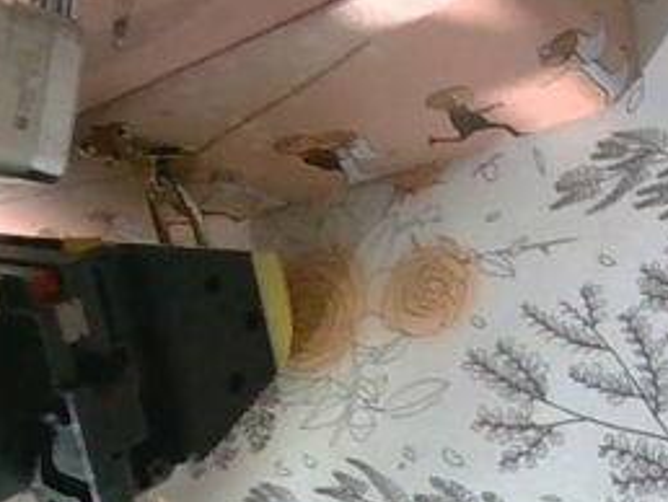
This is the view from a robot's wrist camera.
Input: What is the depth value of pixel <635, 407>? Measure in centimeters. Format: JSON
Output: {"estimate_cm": 25.0}
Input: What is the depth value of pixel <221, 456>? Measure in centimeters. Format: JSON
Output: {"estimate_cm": 32.4}
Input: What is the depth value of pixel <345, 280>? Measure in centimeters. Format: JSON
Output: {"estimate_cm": 31.5}
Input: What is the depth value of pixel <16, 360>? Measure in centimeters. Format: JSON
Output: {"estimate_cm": 23.6}
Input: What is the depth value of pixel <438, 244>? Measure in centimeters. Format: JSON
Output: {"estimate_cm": 29.8}
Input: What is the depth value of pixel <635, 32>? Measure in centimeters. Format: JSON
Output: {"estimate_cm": 27.5}
